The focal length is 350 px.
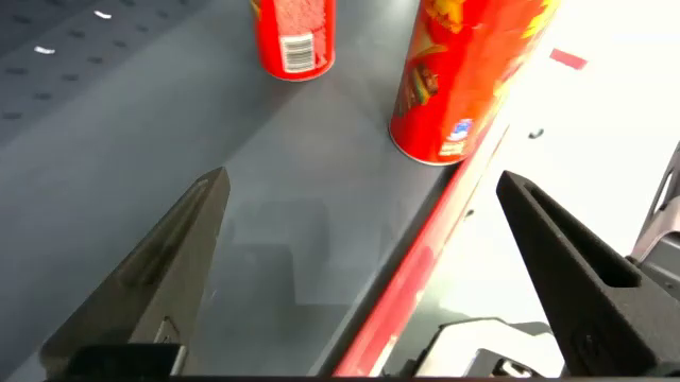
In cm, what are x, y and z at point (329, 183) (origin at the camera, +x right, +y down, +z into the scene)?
(-0.9, -1.1, 26.2)

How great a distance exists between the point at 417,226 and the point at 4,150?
1.055 ft

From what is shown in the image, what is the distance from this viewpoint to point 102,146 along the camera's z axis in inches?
10.86

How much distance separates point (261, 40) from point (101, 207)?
0.174m

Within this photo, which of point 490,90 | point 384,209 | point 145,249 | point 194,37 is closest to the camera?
point 145,249

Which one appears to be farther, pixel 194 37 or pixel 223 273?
pixel 194 37

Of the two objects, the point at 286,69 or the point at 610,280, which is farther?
the point at 286,69

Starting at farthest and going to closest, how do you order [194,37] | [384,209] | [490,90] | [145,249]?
[194,37], [384,209], [490,90], [145,249]

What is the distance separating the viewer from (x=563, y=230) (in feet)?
0.328

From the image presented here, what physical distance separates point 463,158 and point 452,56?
10.1cm

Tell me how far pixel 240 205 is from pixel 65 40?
20.5cm

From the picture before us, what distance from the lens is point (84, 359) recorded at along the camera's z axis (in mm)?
61

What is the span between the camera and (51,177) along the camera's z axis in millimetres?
261

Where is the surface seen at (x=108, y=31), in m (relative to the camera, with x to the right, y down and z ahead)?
(-0.207, -0.148, 0.304)

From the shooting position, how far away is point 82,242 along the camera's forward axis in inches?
9.31

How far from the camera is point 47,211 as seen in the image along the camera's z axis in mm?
247

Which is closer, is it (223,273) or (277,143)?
(223,273)

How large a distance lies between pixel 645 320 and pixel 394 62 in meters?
0.300

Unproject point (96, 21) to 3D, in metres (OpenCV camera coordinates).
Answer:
(-0.212, -0.151, 0.295)

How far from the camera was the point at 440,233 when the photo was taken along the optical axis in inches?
9.82

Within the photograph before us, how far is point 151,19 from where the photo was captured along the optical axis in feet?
1.064

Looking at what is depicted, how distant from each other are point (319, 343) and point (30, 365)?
166 millimetres

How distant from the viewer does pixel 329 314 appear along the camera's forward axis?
8.41 inches
